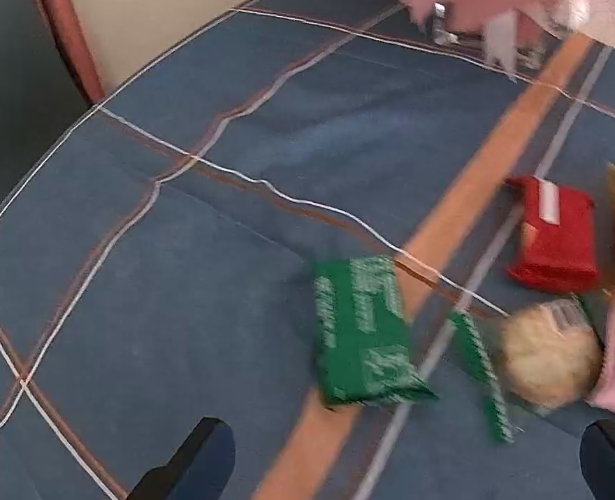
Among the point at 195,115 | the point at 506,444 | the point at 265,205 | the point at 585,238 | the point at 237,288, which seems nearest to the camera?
the point at 506,444

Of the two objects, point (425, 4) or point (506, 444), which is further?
point (425, 4)

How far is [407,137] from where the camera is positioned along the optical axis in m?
0.292

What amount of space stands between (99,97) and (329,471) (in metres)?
1.462

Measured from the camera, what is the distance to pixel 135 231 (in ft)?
0.944

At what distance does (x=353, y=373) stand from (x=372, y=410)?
1.02 inches

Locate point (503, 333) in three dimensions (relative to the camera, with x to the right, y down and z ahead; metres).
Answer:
(0.089, 0.038, 0.180)

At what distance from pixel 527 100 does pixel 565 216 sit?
143mm

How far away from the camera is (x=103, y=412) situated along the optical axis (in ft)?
0.706

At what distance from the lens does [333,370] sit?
18.3 cm

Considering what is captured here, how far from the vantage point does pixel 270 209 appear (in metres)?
0.272

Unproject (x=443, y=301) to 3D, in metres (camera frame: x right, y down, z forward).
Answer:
(0.071, 0.026, 0.216)

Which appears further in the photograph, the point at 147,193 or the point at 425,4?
the point at 147,193

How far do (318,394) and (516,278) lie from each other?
0.392 ft

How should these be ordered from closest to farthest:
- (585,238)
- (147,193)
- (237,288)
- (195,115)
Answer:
(585,238)
(237,288)
(147,193)
(195,115)

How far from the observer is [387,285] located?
20.0 centimetres

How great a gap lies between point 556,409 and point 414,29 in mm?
380

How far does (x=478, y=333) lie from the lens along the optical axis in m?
0.189

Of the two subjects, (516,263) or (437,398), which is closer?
(437,398)

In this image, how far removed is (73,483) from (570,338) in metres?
0.278

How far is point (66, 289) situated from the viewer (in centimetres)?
27.4

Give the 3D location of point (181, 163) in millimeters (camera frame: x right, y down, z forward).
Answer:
(-100, -67, 322)

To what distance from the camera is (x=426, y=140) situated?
0.287m
